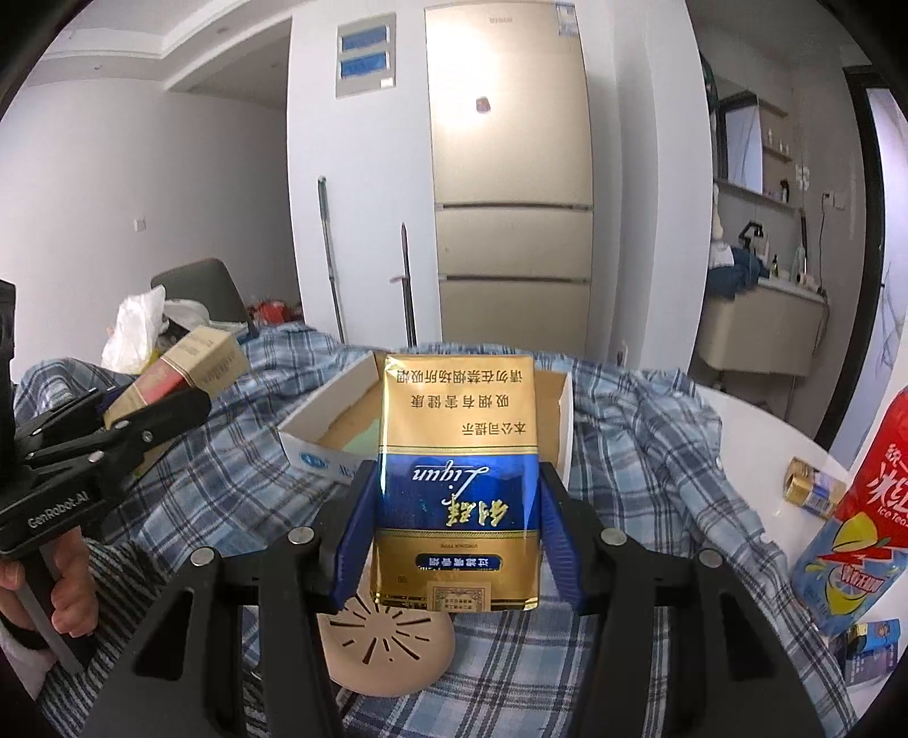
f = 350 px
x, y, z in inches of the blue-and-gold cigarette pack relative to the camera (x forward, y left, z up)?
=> (4.1, -0.1, -1.3)
